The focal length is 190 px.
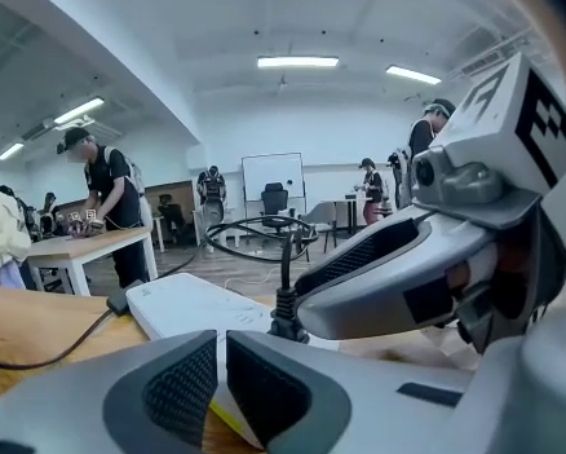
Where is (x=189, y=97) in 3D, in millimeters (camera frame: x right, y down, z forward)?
(-1497, -2304, 2778)

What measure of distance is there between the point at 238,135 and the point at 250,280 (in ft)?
9.695

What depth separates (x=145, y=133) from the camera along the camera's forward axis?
328.0 centimetres

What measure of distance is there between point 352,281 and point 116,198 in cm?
162.8

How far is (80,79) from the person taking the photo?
1592 mm

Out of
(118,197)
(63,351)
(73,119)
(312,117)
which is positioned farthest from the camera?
(312,117)

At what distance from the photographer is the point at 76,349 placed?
94mm

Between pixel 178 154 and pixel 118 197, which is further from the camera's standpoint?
pixel 178 154

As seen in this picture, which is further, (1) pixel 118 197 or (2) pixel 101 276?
(2) pixel 101 276

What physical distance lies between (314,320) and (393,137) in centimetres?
528.6

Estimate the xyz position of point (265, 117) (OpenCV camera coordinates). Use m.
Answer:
(-0.268, -2.242, 3.718)

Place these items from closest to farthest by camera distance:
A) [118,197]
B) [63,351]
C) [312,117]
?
[63,351]
[118,197]
[312,117]

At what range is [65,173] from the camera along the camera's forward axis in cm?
282.3

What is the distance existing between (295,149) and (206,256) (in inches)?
108.21

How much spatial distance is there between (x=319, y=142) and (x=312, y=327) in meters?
4.366

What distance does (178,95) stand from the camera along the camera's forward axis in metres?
2.278

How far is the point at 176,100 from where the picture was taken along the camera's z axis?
7.127ft

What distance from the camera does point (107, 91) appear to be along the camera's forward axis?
2.139 metres

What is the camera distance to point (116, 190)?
109.9cm

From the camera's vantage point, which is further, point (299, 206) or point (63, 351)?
point (299, 206)

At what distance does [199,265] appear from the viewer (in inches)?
100.08

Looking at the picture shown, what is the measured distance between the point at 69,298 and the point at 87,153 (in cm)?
143.3

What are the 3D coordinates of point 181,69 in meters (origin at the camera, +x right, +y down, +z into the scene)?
(-1.453, -2.599, 2.361)
